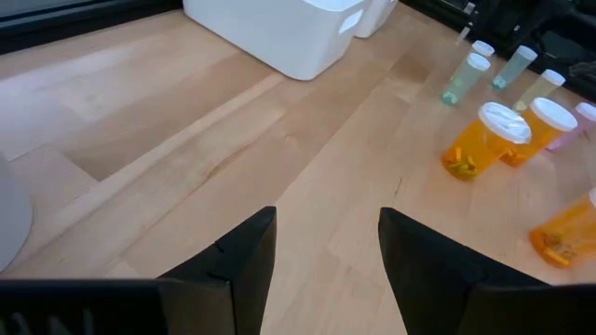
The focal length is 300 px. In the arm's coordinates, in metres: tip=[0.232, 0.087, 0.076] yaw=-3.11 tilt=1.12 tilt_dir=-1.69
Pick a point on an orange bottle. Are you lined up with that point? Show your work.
Orange bottle: pixel (563, 238)
Spot straight below the gripper: (272, 302)
Error right in the picture ≈ 0.231 m
Error up in the picture ≈ 0.065 m
Picture right, in the arm's axes = (cos(yaw), sin(yaw)) = (cos(-3.11), sin(-3.11)) = (-1.000, -0.032)
Picture up, in the arm's axes = (-sin(yaw), cos(yaw)) = (0.032, -1.000)
Move = error right * picture right + error up * picture up = 0.231 * (-1.000, -0.032) + 0.065 * (0.032, -1.000) = (-0.229, -0.072) m
New position = tip + move = (0.232, 0.087) + (-0.229, -0.072) = (0.003, 0.015) m
Length of the move = sqrt((-0.229)^2 + (-0.072)^2) = 0.240 m
Lined up (within 0.02 m)? 0.240 >= 0.02, so no
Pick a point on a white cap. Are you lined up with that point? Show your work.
White cap: pixel (549, 111)
Spot straight below the gripper: (272, 302)
Error right in the picture ≈ 0.253 m
Error up in the picture ≈ 0.187 m
Picture right, in the arm's axes = (cos(yaw), sin(yaw)) = (cos(-3.11), sin(-3.11)) = (-1.000, -0.032)
Picture up, in the arm's axes = (-sin(yaw), cos(yaw)) = (0.032, -1.000)
Move = error right * picture right + error up * picture up = 0.253 * (-1.000, -0.032) + 0.187 * (0.032, -1.000) = (-0.247, -0.195) m
New position = tip + move = (0.232, 0.087) + (-0.247, -0.195) = (-0.015, -0.108) m
Length of the move = sqrt((-0.247)^2 + (-0.195)^2) = 0.315 m
Lined up (within 0.02 m)? 0.315 >= 0.02, so no
